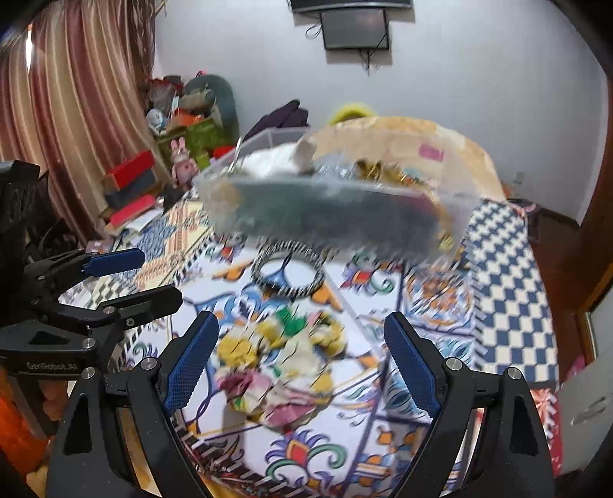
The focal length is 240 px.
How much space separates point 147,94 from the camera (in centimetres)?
136.3

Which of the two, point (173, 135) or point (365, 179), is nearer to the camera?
point (365, 179)

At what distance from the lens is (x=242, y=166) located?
21.2cm

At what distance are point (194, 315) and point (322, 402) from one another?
13.0 centimetres

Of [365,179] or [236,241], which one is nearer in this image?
[365,179]

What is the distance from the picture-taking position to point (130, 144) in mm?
1296

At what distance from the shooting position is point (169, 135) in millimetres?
1352

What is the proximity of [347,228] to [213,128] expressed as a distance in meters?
1.70

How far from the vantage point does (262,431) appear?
11.5 centimetres

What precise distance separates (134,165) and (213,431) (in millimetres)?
1206

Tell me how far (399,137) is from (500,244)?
177 millimetres

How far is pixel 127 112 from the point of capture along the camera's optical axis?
1173mm

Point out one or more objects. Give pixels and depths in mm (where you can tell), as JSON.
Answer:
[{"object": "curtain", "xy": [77, 95]}, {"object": "clear plastic bin", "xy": [337, 207]}, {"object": "crumpled floral cloth", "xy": [283, 367], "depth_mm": 127}, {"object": "black-and-white striped ring", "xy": [289, 274]}, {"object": "rolled beige blanket", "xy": [408, 124], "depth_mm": 665}]

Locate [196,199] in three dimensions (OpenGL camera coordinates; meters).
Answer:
(-0.170, 0.091, -0.360)

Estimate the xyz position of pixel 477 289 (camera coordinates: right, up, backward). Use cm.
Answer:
(15.4, -3.0, -16.1)

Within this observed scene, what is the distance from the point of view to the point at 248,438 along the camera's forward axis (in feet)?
0.37

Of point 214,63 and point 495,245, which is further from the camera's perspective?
point 214,63

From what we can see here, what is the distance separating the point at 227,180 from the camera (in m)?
0.20
